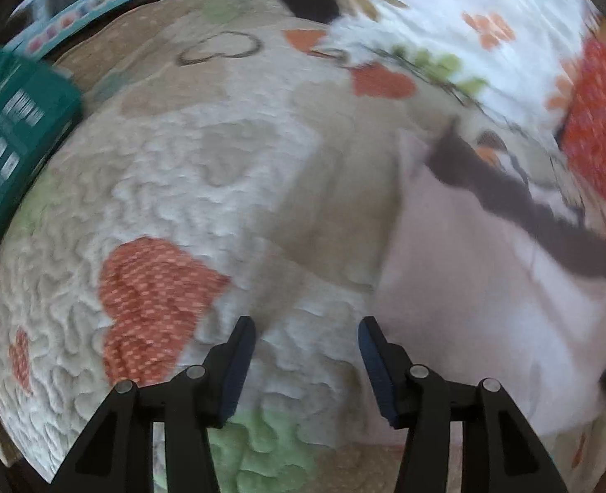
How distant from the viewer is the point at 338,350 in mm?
127

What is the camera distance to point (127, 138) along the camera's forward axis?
16.3 centimetres

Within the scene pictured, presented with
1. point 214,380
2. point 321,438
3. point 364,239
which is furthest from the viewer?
point 364,239

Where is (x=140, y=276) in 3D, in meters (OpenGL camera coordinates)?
(-0.095, -0.017, -0.126)

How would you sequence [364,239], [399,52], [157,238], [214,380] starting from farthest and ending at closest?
[399,52]
[364,239]
[157,238]
[214,380]

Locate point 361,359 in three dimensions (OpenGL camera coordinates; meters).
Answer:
(0.032, -0.061, -0.126)

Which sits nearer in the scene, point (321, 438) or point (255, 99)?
point (321, 438)

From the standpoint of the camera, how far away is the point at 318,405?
11.1 centimetres

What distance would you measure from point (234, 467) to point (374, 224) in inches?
6.66

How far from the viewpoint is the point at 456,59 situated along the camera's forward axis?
0.218 metres

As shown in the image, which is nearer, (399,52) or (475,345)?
(475,345)

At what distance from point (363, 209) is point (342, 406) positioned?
4.88 inches

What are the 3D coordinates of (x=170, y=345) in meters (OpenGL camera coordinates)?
(-0.068, -0.050, -0.111)

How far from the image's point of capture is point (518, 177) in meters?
0.194

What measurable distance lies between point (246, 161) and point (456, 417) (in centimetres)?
18.3

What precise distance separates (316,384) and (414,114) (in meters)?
0.260

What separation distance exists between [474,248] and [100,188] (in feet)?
0.883

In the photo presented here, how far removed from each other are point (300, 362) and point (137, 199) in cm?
14.6

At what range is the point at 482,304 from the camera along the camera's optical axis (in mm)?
124

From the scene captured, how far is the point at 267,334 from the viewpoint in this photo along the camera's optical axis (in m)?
0.124

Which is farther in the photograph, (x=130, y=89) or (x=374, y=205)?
(x=130, y=89)

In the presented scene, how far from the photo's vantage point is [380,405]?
72 mm

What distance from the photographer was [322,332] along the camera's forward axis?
13.0 cm
